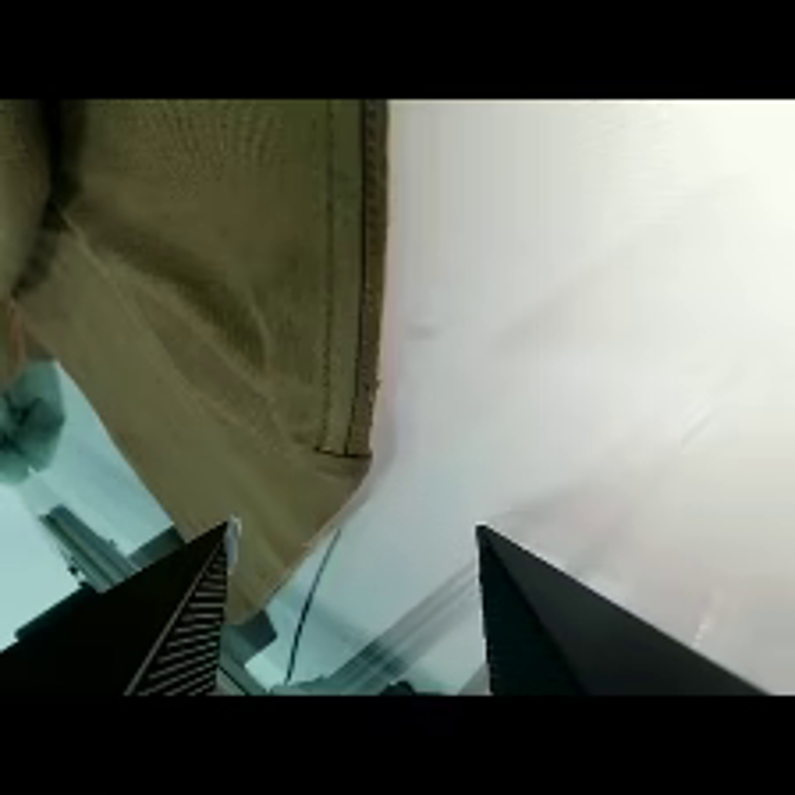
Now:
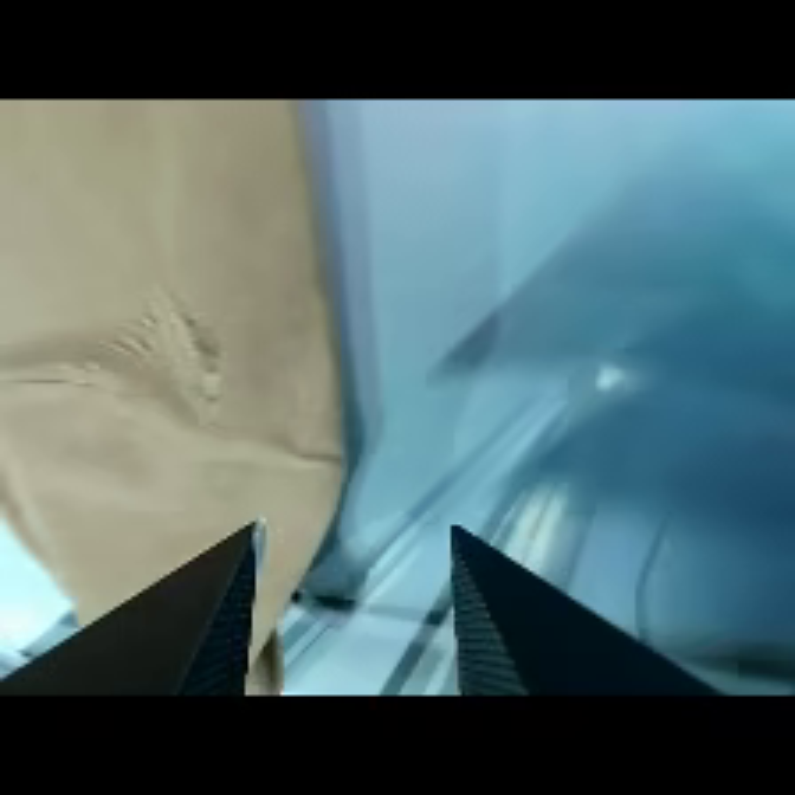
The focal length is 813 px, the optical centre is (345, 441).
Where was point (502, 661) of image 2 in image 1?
on the gripper
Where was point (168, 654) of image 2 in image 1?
on the gripper
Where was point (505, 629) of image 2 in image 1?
on the gripper
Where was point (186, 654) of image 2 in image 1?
on the gripper
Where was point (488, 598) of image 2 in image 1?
on the gripper
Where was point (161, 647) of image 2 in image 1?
on the gripper
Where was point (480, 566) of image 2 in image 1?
on the gripper
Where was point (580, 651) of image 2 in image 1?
on the gripper
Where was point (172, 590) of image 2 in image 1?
on the gripper
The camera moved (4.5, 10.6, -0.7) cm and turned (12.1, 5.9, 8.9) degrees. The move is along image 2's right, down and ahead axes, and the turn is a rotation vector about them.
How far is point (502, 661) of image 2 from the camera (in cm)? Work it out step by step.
In image 1: it moves with the camera, so can't triangulate
Estimated depth ≈ 13.0 cm
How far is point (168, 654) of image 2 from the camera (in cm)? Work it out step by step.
In image 1: it moves with the camera, so can't triangulate
Estimated depth ≈ 11.1 cm
